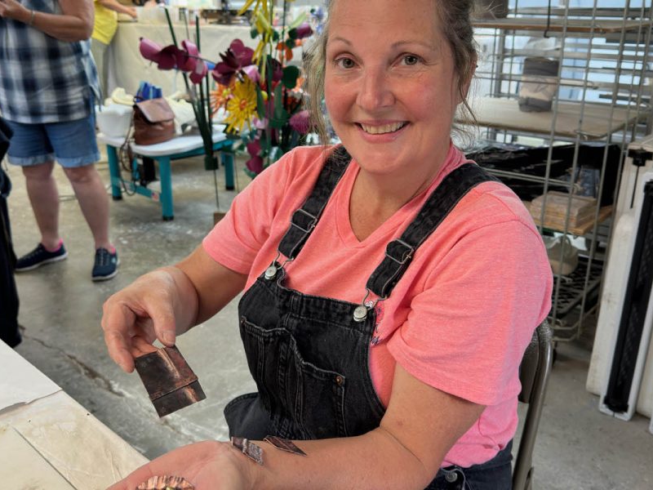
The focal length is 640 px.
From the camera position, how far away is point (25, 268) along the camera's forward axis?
345 cm

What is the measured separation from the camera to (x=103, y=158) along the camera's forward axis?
5768 mm

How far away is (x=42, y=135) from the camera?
121 inches

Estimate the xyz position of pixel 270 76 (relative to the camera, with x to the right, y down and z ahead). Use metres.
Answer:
(-0.26, -0.79, 3.01)

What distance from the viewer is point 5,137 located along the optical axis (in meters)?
2.20

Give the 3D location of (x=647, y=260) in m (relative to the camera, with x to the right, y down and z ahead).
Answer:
(1.03, 0.05, 2.07)

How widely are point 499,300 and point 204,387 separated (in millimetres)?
1791

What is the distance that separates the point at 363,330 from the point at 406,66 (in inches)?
16.5

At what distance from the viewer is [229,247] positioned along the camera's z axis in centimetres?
126

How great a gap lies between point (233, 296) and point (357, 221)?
35cm

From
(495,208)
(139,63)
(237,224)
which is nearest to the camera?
(495,208)

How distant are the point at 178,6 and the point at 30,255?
3.23 meters

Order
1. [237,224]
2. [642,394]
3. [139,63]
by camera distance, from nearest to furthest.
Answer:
[237,224], [642,394], [139,63]

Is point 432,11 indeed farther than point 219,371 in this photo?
No

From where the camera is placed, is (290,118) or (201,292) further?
(290,118)

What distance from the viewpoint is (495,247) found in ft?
3.00

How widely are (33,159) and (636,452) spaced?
283 cm

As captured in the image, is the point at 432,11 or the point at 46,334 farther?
the point at 46,334

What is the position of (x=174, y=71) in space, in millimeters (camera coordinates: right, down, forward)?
(-1328, -1513, 5606)

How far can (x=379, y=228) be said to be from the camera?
1.08 m

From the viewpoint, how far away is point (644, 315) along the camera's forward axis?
211cm

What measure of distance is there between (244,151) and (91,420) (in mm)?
2618

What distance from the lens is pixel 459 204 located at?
996 mm
